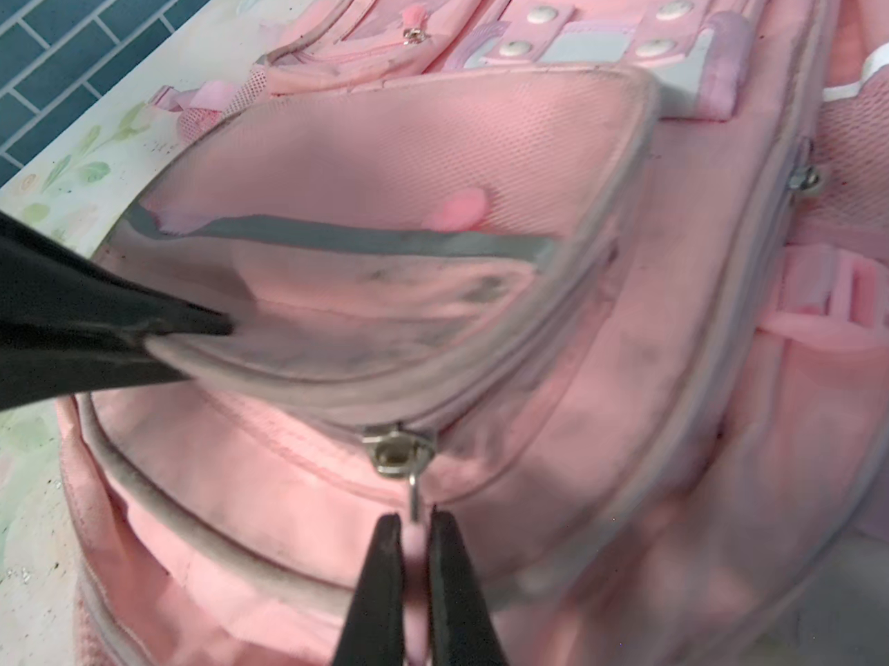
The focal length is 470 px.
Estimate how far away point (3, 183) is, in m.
0.582
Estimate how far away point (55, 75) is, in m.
0.567
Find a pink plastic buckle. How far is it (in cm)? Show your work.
Position in the image: (848, 308)
Edge pixels: (829, 351), (864, 256)
Span in pixels = √((864 − 829)² + (351 − 256)²) = 101 px
Actual span ≈ 3.1 cm
Distance = focal length × actual span / span in pixels = 470 × 3.1 / 101 = 14.4 cm
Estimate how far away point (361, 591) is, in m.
0.073
